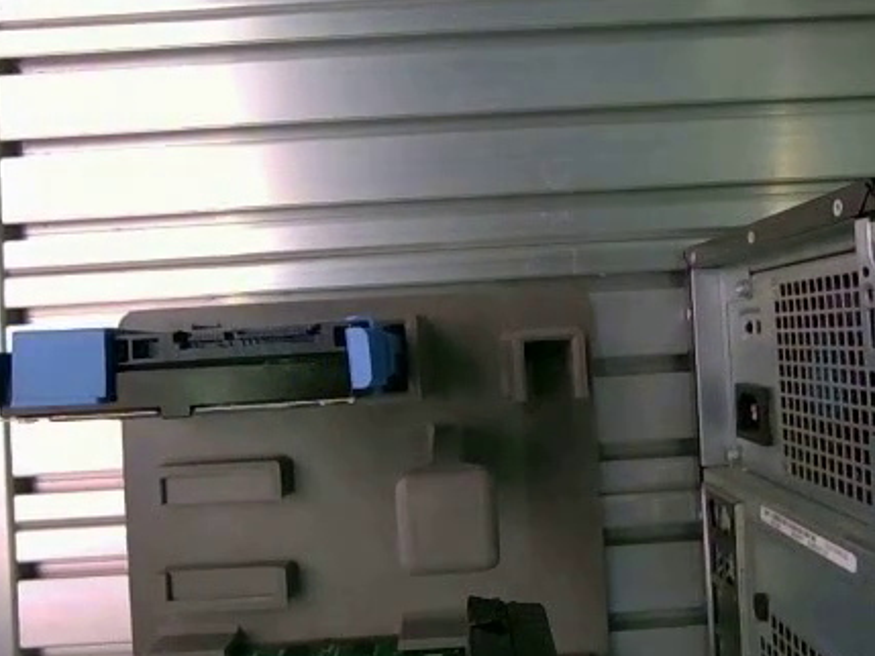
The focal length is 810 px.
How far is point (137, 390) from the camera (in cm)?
22.3
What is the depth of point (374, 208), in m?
0.383
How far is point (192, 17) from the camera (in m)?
0.384
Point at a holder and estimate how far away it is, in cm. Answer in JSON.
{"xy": [459, 522], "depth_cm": 23.3}
